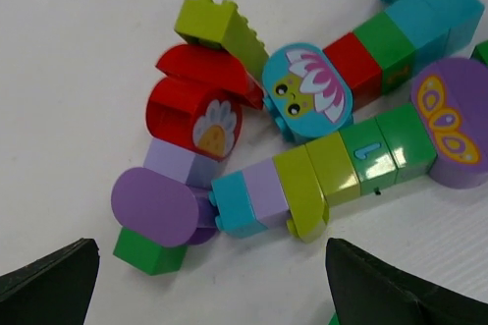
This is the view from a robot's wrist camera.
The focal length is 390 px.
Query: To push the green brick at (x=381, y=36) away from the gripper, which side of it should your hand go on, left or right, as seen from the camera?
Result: Left
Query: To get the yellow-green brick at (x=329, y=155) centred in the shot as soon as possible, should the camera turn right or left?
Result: Right
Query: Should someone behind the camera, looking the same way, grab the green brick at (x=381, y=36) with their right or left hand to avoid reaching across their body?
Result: Right
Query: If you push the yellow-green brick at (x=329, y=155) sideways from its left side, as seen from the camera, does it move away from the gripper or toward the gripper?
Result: Away from the gripper
